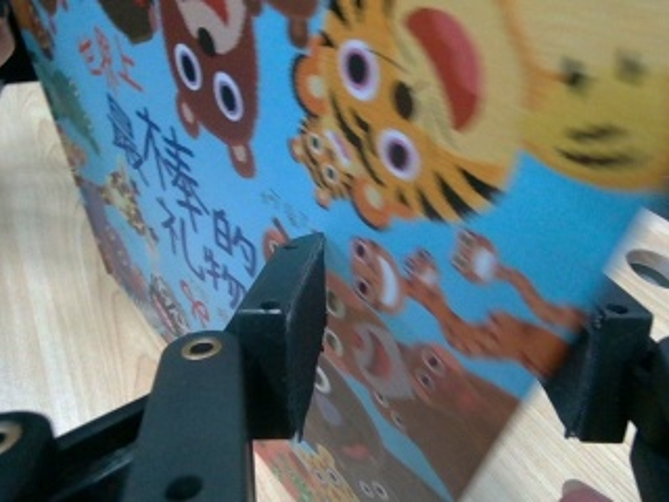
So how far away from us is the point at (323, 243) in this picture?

It's about 9 centimeters away.

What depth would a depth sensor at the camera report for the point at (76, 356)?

28 centimeters, roughly.

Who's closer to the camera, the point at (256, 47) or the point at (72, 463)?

Pretty sure it's the point at (72, 463).

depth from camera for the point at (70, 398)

26 centimeters, roughly.

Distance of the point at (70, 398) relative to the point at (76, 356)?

Just about 3 centimeters.

